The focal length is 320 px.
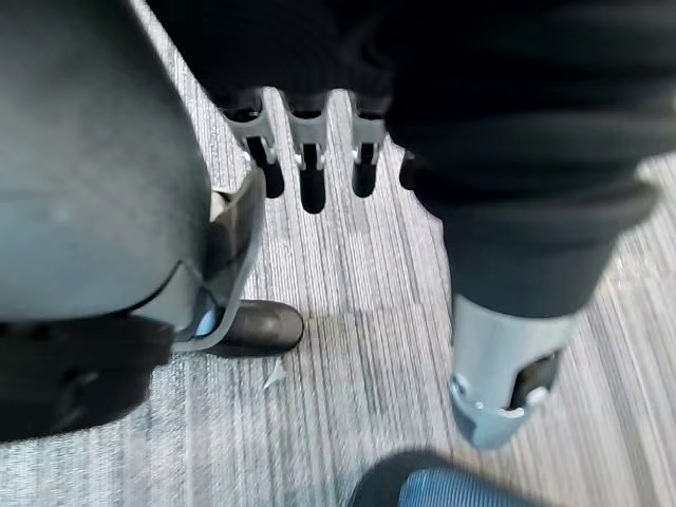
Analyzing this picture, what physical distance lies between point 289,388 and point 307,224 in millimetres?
207

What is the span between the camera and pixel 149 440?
331 mm

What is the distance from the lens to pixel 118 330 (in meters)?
0.076

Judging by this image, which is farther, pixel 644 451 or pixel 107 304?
pixel 644 451

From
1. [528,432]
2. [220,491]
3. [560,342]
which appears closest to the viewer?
[560,342]

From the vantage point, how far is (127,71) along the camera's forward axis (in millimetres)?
60

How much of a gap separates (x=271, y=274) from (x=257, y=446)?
19.3 centimetres

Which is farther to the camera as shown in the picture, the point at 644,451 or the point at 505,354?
the point at 644,451

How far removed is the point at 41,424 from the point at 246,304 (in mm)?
289

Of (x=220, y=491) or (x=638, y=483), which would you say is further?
(x=638, y=483)

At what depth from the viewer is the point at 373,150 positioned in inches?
5.57

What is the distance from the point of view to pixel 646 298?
510 mm

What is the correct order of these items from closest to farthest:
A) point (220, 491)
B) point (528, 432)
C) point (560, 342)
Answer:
1. point (560, 342)
2. point (220, 491)
3. point (528, 432)

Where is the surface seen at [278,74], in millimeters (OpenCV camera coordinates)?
(-15, -39, 67)

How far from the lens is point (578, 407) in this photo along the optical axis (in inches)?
17.02

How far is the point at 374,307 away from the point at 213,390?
0.686 ft

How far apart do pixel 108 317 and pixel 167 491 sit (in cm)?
35.3

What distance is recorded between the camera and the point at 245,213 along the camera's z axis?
11.3 centimetres

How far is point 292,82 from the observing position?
0.224 feet

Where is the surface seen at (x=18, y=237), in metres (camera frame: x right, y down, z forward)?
(-0.053, -0.004, 0.051)

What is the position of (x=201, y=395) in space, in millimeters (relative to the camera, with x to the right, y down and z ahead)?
(-161, 145, 351)

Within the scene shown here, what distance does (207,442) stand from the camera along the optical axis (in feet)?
1.113

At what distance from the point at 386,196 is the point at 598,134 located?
43.3 centimetres
